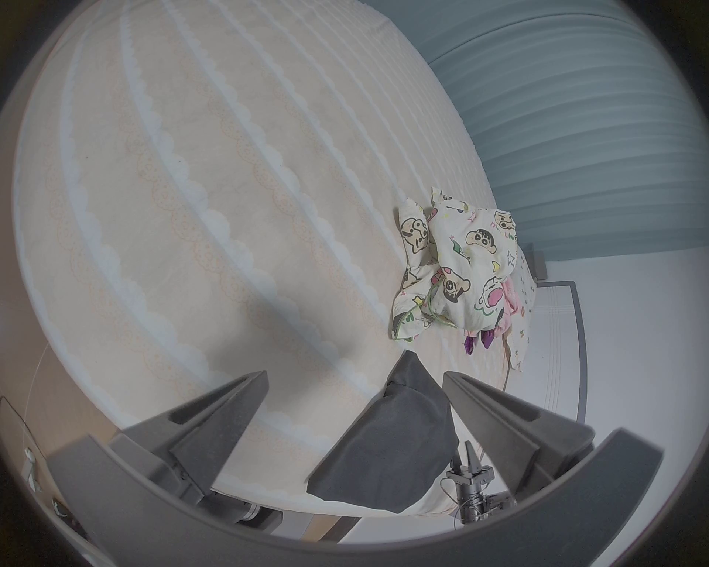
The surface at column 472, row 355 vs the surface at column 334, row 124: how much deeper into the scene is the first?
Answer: 9.4in
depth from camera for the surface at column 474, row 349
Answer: 17.2in
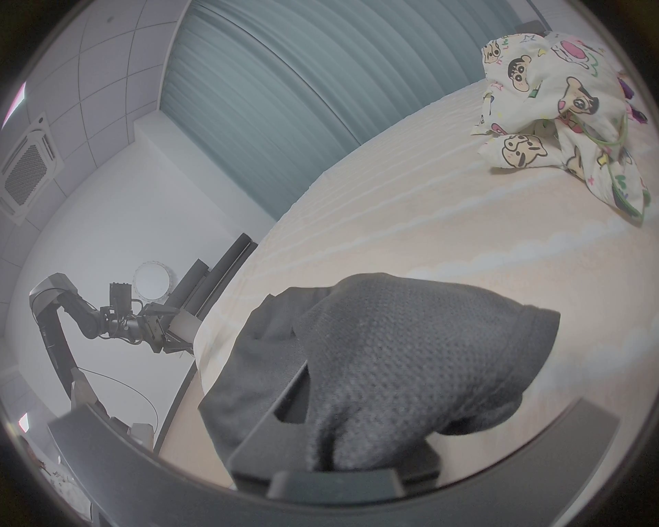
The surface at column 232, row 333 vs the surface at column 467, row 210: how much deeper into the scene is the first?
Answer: 7.9in
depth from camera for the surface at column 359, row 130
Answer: 47.5in
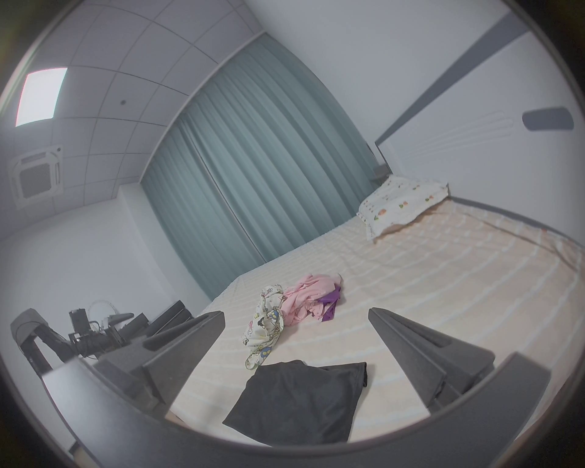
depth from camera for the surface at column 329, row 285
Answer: 20.3in
